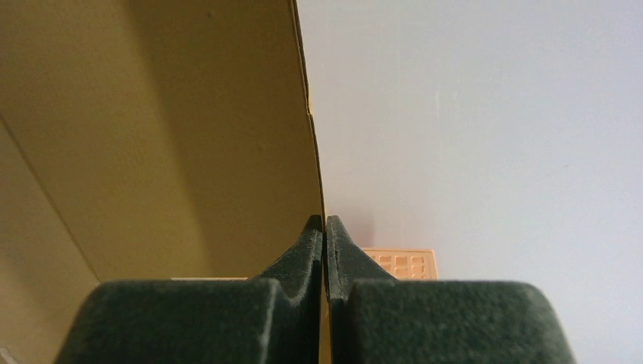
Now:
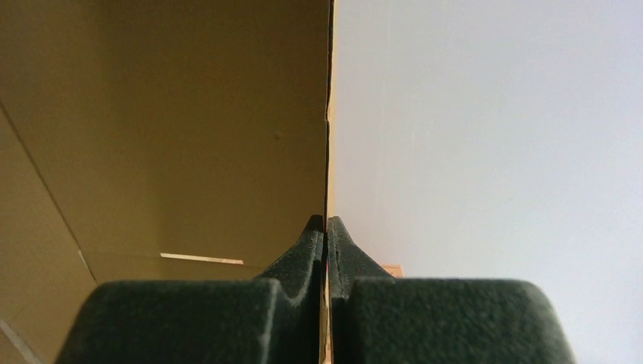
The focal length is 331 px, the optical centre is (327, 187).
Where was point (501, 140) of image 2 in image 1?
[547, 91]
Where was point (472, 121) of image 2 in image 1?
[507, 72]
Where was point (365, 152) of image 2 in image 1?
[382, 122]
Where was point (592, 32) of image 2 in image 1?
out of view
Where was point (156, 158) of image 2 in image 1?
[84, 132]
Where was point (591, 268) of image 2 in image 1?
out of view
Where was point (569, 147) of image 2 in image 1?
out of view
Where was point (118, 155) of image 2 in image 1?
[49, 134]
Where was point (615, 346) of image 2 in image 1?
out of view
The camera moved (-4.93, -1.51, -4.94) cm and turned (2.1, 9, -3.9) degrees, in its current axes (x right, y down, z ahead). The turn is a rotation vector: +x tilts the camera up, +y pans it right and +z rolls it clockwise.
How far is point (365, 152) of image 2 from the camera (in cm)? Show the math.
In image 1: (382, 122)
Lens distortion: small
Without the rotation = (382, 122) rotated by (-2.1, -9, 3.9) degrees = (333, 137)
Parallax in x = 333 - 365 = -32 px
Pixels from centre = 333 - 327 = 6 px
Depth = (focal length × move right - pixels from centre × move ahead) / parallax = (331 × (-4.93) - 6 × (-4.94)) / (-32) = (-1631.83 - (-29.64)) / (-32) = -1602.19 / (-32) = 50.1 cm
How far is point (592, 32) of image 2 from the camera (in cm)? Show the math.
In image 1: out of view, so can't triangulate
Depth ≈ 42.5 cm
